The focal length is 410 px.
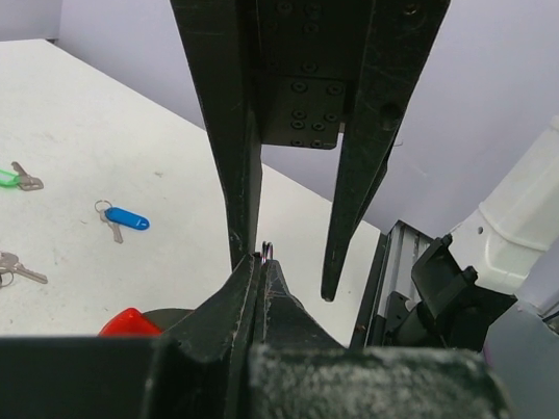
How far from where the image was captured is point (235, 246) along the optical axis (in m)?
0.167

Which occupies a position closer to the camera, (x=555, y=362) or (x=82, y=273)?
(x=82, y=273)

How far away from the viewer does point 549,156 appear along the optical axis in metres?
0.319

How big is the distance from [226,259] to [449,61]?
16.75 inches

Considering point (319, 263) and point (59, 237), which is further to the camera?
point (319, 263)

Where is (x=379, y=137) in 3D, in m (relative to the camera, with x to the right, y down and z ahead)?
(0.036, -0.026, 0.149)

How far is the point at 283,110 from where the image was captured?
0.499 ft

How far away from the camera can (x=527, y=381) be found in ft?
1.720

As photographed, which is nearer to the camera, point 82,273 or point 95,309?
point 95,309

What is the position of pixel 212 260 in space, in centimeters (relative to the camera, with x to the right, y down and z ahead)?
(-7.6, 5.9, 46.7)

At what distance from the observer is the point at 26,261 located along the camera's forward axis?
0.367 meters

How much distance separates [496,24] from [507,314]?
42.8cm

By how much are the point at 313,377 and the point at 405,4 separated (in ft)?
0.395

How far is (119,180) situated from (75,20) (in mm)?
450

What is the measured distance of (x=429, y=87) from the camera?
0.617 metres

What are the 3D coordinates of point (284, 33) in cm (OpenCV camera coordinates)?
(0.2, -5.8, 13.7)

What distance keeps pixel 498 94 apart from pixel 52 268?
607 mm

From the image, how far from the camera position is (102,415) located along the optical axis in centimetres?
3.0

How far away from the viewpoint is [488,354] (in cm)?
53.6

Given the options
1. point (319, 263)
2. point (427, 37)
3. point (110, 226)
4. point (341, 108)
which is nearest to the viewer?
point (427, 37)

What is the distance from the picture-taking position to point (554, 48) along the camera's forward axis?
0.543 metres

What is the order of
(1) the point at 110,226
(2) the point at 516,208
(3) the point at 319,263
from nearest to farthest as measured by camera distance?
1. (2) the point at 516,208
2. (1) the point at 110,226
3. (3) the point at 319,263

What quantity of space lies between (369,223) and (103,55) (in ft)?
1.937
